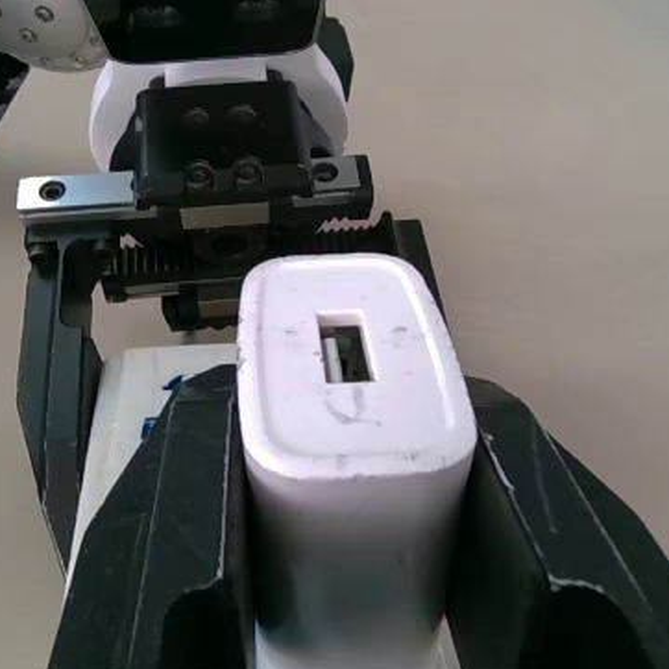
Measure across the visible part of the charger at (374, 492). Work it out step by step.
Actual size ≈ 2.0 cm
Endpoints: (254, 497), (465, 489)
Size in the image = √((465 - 254)² + (497 - 489)²) = 211 px
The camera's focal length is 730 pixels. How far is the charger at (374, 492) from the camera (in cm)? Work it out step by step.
Distance = focal length × actual size / size in the image = 730 × 2.0 / 211 = 6.9 cm
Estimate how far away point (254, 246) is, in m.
0.161
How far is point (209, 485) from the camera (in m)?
0.066
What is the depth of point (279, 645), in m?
0.081
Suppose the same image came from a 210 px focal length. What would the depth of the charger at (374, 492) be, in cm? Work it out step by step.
Distance = focal length × actual size / size in the image = 210 × 2.0 / 211 = 2.0 cm
